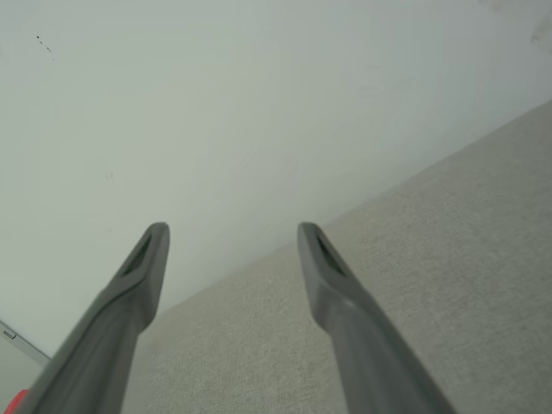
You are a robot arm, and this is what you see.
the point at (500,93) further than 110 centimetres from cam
no
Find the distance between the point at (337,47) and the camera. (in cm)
54.4 centimetres
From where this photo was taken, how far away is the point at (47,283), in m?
0.773 metres
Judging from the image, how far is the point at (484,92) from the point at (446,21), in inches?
5.2 inches
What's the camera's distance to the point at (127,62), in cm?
54.8 centimetres
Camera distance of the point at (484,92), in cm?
57.4 centimetres
